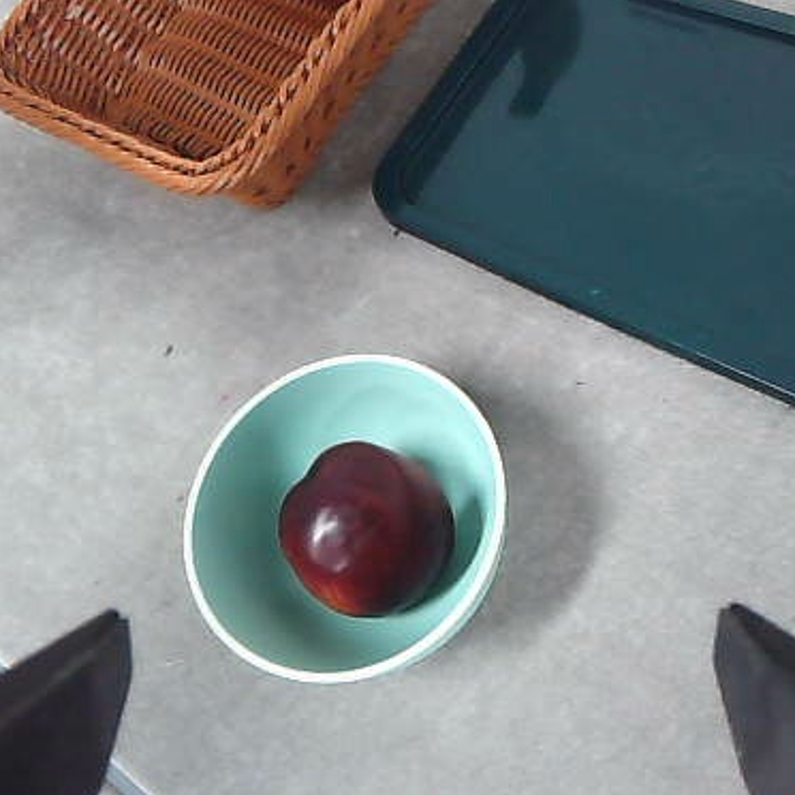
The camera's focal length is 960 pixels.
State the up/down offset of the dark green tray at (749,178) from the gripper's pointing line in the end effector's frame.
up 16 mm
What advance is still needed to bring the fingertips level with the bowl at (238,582)?
217 mm
how far do the fingers have to go forward to get to the dark green tray at (749,178)
305 mm
